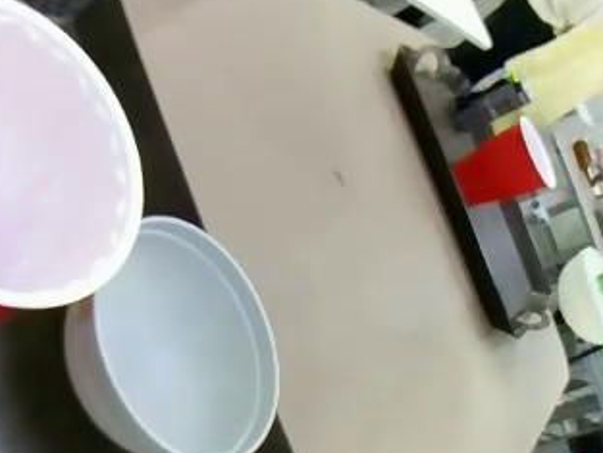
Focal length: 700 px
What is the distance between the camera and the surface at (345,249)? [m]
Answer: approximately 0.567m
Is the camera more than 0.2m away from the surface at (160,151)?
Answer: yep
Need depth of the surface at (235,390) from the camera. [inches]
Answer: approximately 13.4in
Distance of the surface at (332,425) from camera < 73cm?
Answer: yep
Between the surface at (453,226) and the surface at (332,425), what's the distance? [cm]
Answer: approximately 42.7cm
